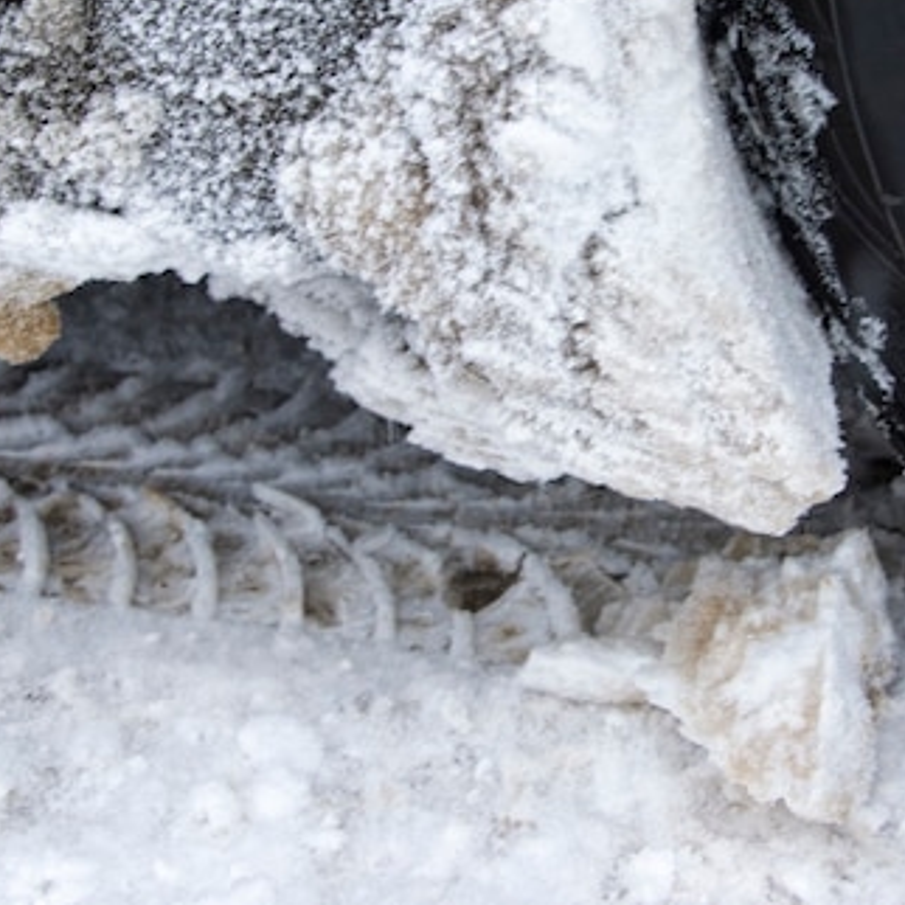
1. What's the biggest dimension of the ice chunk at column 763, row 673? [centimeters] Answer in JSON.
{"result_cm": 12.0}
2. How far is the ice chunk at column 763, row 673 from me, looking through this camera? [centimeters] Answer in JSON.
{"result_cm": 86.6}
